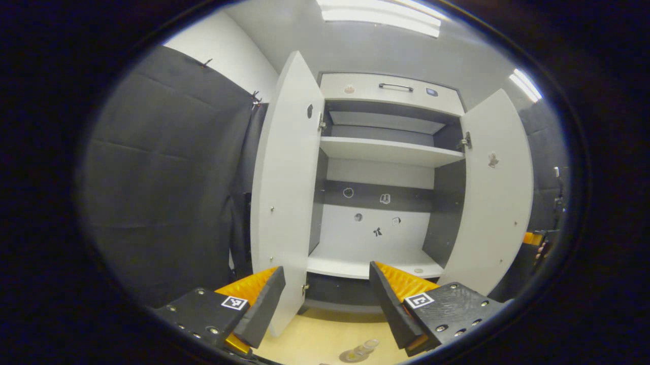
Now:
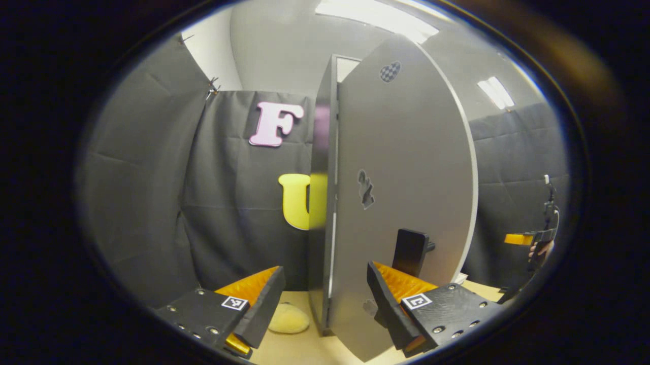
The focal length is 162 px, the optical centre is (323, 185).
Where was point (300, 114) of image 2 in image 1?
hidden
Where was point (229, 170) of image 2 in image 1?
hidden
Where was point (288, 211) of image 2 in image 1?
hidden
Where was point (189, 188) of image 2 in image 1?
[238, 179]
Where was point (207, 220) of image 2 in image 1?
[249, 203]
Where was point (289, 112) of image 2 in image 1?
hidden
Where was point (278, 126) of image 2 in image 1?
hidden
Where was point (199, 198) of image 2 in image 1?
[245, 187]
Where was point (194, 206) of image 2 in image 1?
[240, 192]
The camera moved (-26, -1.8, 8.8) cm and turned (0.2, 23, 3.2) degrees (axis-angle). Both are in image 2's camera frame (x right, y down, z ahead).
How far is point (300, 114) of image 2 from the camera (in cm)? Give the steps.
Match in image 1: hidden, so can't triangulate
Depth by eye ≈ 90.3 cm
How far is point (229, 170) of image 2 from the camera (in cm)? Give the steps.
Match in image 1: hidden, so can't triangulate
Depth by eye ≈ 72.1 cm
